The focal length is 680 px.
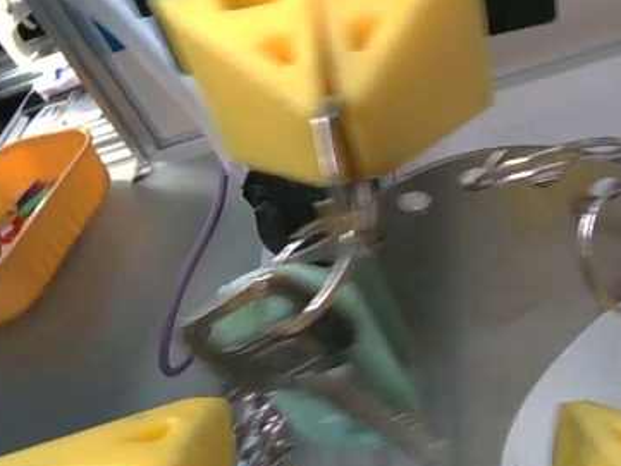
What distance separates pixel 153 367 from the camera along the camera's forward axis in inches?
22.53

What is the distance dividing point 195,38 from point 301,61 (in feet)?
0.06

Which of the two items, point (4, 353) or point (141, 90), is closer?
point (4, 353)

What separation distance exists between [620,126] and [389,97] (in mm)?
538

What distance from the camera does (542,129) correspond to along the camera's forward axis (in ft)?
1.95

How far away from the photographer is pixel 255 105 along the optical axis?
0.10 meters

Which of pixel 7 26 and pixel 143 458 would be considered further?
pixel 7 26

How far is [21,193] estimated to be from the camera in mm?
841

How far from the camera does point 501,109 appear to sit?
637 millimetres

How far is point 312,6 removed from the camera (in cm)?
9.6

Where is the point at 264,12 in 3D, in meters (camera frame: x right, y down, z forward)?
(-0.007, -0.032, 0.096)

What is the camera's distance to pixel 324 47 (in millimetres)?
93

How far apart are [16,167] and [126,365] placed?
37.3cm

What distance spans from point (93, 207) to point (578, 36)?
0.58 m

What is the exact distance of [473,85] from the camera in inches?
4.17

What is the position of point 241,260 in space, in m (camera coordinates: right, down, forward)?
(-0.061, 0.024, 0.625)

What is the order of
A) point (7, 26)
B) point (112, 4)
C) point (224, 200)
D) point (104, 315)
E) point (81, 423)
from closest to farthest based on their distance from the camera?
1. point (112, 4)
2. point (81, 423)
3. point (104, 315)
4. point (224, 200)
5. point (7, 26)
